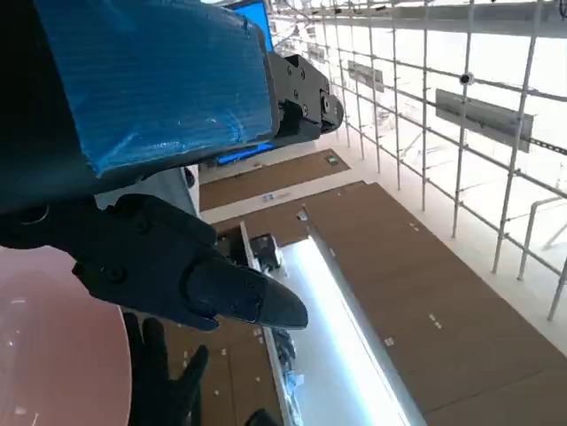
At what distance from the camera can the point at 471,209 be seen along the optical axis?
3333 mm

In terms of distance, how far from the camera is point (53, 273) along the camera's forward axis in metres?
0.31

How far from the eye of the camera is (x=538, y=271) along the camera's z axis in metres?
2.77

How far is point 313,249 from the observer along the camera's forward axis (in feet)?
11.51

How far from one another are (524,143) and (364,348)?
77.92 inches

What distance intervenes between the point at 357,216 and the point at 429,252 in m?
0.81

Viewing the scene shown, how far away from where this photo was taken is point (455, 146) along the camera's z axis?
335.5 centimetres

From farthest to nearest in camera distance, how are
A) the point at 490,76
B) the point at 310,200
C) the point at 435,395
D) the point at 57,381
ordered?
1. the point at 310,200
2. the point at 490,76
3. the point at 435,395
4. the point at 57,381

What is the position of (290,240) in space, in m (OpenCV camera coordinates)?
(0.080, 0.252, 3.554)

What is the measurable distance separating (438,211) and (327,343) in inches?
74.53

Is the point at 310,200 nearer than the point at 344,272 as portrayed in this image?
No

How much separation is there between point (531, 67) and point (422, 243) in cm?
153.3

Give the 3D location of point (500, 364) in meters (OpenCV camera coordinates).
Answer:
(1.351, 0.919, 2.125)

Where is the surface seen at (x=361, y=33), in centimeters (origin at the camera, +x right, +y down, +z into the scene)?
(96.0, -219.1, 416.1)

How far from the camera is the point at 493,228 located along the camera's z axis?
3.11 metres

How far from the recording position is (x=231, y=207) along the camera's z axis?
4.16 m

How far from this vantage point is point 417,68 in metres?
3.47

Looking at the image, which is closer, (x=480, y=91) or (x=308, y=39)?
(x=480, y=91)

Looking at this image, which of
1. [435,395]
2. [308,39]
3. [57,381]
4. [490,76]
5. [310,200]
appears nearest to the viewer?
[57,381]

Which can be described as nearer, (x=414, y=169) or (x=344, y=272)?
(x=344, y=272)

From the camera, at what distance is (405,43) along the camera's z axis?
11.686ft

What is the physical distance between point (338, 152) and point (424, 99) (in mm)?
1674

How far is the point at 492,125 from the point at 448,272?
1.27 metres
